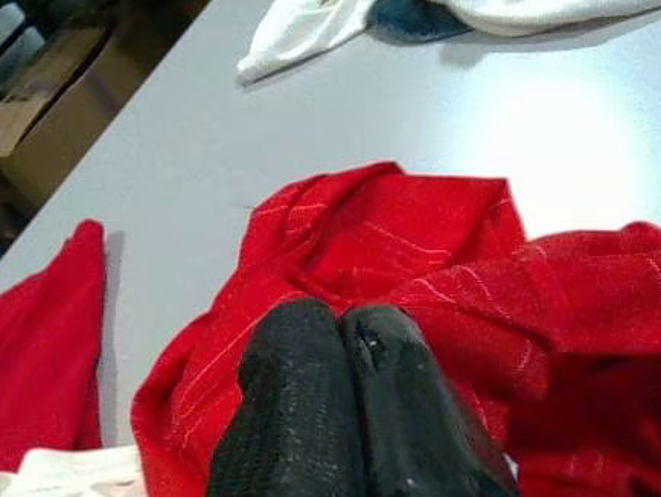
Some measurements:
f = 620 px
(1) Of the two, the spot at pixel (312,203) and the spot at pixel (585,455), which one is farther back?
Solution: spot at pixel (312,203)
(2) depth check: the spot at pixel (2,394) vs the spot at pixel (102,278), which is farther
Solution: spot at pixel (102,278)
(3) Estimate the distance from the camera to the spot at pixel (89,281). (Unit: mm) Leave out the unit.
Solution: 429
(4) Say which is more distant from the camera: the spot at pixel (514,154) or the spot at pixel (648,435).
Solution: spot at pixel (514,154)
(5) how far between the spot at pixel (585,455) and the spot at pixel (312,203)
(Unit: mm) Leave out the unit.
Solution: 192
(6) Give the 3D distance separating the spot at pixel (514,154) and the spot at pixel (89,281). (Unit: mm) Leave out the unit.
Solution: 291
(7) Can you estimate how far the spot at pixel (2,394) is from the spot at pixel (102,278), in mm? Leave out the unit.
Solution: 104
